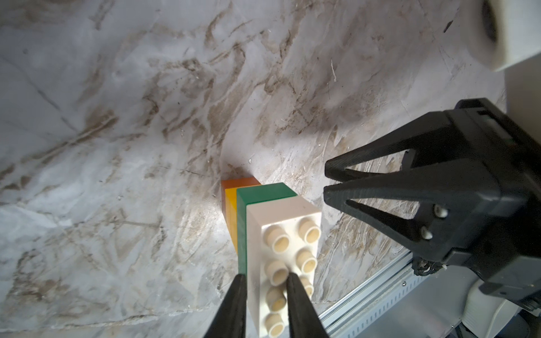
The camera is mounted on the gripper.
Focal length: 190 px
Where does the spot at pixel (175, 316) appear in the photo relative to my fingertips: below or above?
Below.
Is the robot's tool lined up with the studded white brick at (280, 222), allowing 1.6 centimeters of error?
No.
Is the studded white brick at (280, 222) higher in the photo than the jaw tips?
Yes.
